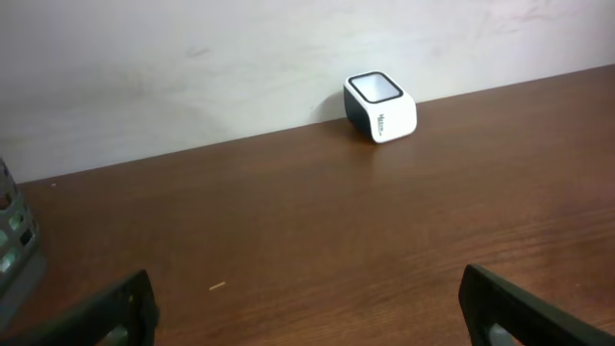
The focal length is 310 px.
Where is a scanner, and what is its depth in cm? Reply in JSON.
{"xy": [381, 106], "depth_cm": 51.2}
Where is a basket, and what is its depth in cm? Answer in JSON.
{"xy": [14, 244], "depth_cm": 32.3}
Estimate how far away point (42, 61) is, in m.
0.506
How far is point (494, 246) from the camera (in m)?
0.316
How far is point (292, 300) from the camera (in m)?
0.293
